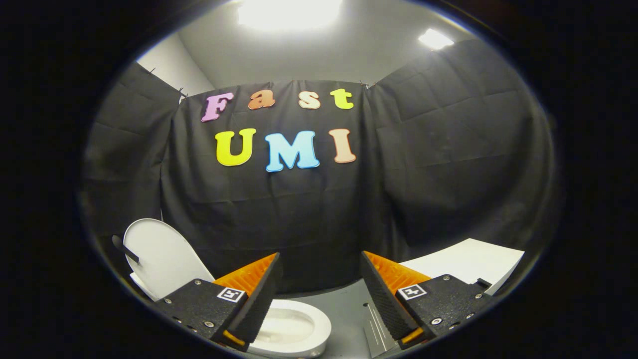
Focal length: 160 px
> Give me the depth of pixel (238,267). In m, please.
Approx. 0.927 m
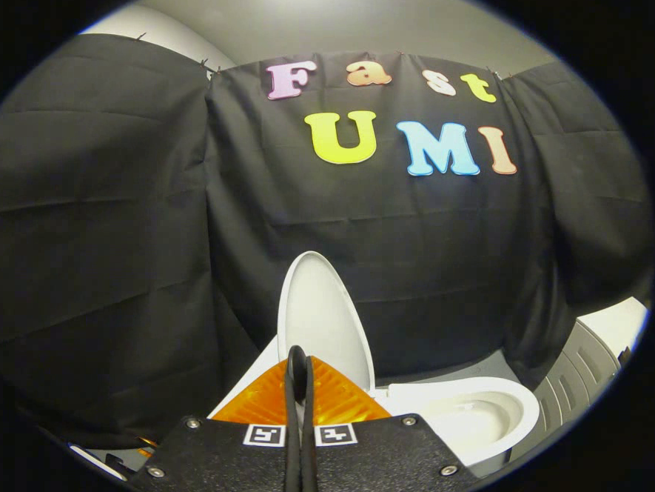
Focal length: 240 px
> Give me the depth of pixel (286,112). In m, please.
Approx. 1.019 m
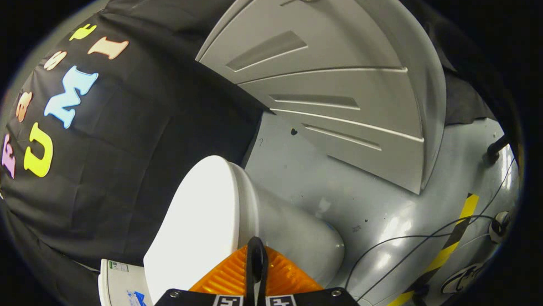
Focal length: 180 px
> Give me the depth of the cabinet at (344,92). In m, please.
Approx. 0.207 m
